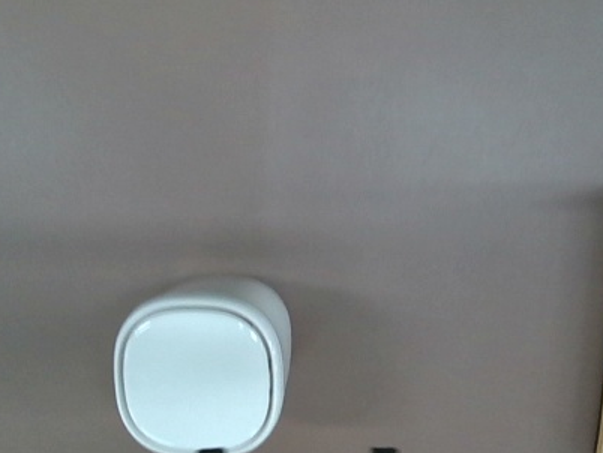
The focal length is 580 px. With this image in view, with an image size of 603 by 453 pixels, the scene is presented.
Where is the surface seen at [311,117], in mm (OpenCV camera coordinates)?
(10, -102, 554)

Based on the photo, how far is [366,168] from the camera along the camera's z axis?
55.4 centimetres

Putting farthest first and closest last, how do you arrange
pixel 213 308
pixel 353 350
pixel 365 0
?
pixel 353 350 > pixel 365 0 > pixel 213 308

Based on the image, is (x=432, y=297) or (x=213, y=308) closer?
(x=213, y=308)

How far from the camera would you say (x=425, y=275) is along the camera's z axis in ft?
1.837

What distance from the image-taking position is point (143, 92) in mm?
565

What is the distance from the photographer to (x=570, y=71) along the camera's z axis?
0.528 meters

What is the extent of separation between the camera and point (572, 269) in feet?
1.791

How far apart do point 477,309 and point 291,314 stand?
185 millimetres

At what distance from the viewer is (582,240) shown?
542 mm

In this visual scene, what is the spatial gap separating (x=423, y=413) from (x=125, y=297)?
12.77 inches

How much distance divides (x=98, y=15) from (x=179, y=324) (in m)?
0.311

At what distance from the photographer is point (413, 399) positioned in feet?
1.882

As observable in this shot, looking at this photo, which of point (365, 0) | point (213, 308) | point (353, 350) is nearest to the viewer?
point (213, 308)

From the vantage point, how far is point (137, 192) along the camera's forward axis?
57.5cm

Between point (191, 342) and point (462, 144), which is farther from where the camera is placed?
point (462, 144)

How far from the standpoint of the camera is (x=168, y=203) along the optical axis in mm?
574

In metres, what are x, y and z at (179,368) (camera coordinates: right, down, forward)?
(-0.093, 0.109, 0.444)

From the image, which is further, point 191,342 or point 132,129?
point 132,129

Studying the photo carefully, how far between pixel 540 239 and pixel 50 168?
48.1 cm

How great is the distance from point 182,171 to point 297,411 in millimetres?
267

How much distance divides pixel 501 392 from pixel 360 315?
16.4 cm

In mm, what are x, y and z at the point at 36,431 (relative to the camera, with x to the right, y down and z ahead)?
(-279, 217, 611)
